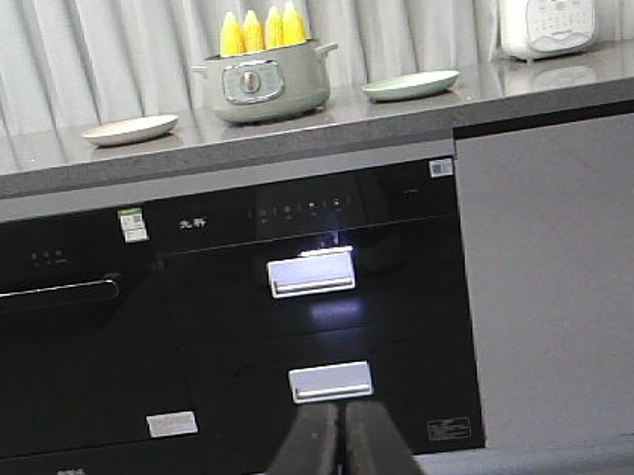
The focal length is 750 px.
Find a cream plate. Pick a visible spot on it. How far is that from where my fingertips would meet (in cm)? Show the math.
Where the fingertips would meet: at (344, 457), depth ≈ 12.0 cm
Cream plate: at (142, 128), depth ≈ 147.0 cm
Ahead = object depth - fingertip depth = 147.0 - 12.0 = 135.0 cm
Right of the fingertips ≈ -39.5 cm
Down from the fingertips ≈ -31.1 cm
Total distance = √(ahead² + right² + down²) = √(135.0² + (-39.5)² + (-31.1)²) = 144.1 cm
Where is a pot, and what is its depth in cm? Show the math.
Location: (273, 83)
Edge pixels: (208, 93), (326, 74)
Size in the image = √((326 - 208)² + (93 - 74)²) = 120 px
Actual size ≈ 23.4 cm
Depth = focal length · actual size / size in the image = 750 · 23.4 / 120 = 146.2 cm
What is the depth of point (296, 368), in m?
1.510
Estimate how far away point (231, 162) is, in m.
1.353
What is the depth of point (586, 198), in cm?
135.4
